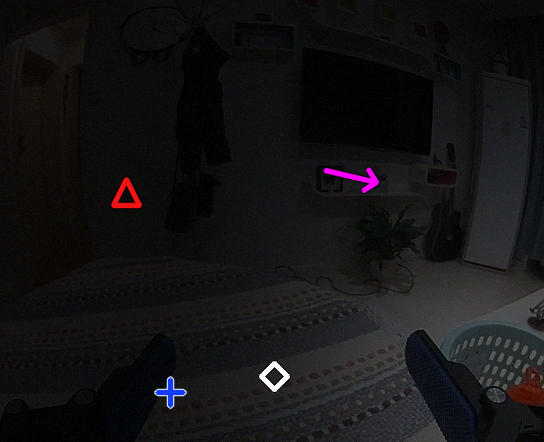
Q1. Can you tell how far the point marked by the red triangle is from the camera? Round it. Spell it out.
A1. Five feet

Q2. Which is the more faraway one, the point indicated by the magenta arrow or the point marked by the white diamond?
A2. The point indicated by the magenta arrow

